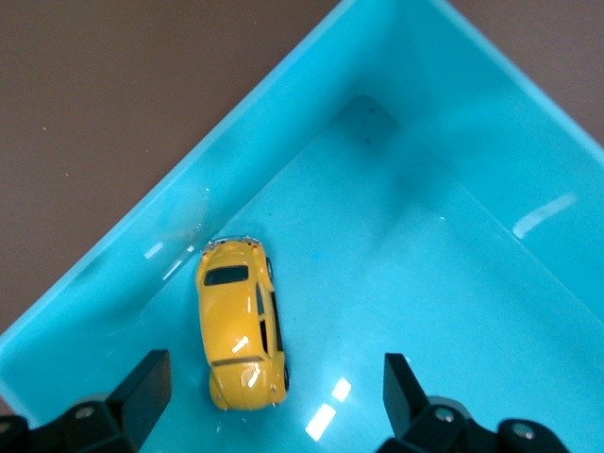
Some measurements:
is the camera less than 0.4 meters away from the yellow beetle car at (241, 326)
yep
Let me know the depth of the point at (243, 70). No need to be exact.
about 0.25 meters
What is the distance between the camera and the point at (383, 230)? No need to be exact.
about 0.24 meters
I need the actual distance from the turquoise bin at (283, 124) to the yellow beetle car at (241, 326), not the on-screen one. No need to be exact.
about 0.11 meters
